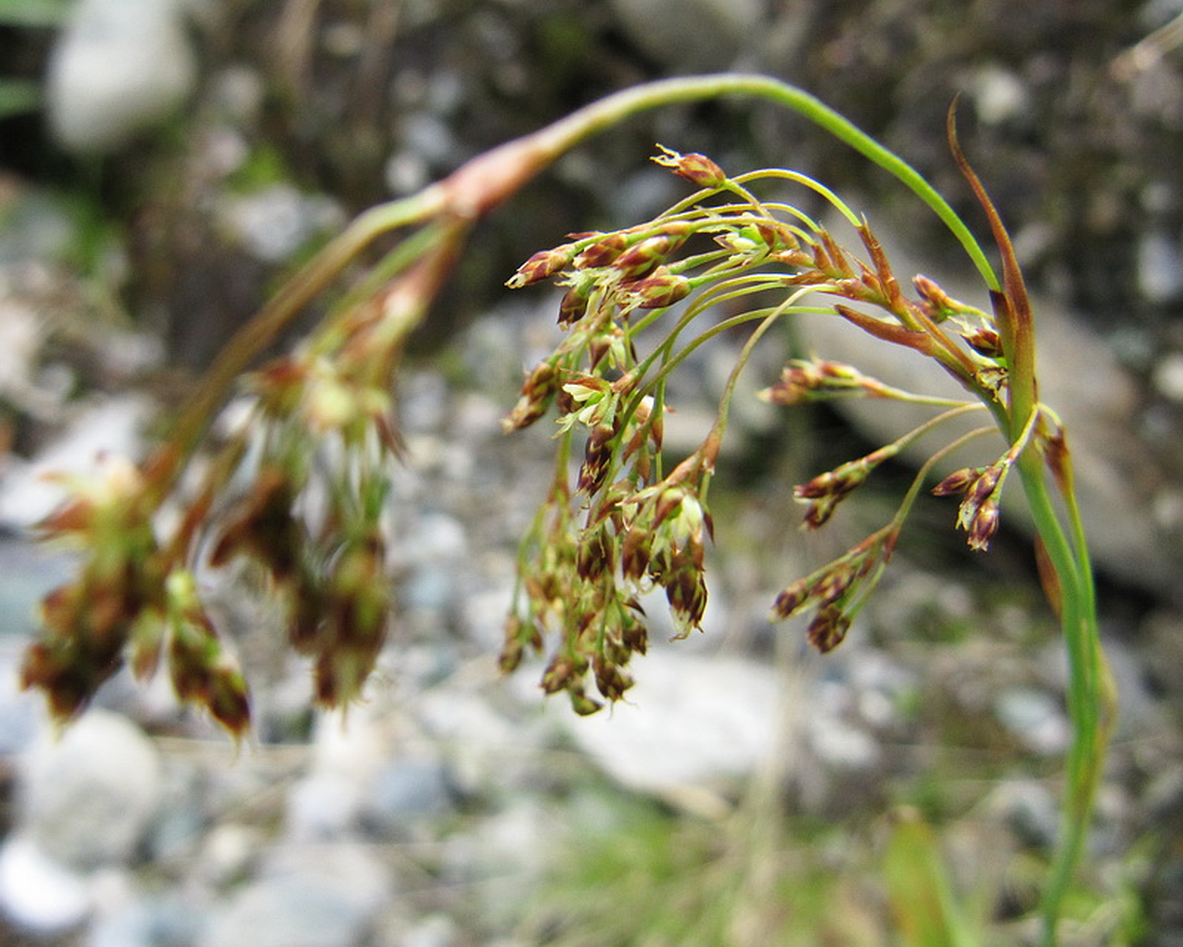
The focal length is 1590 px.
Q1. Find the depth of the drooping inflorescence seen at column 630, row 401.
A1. It's about 3 in away.

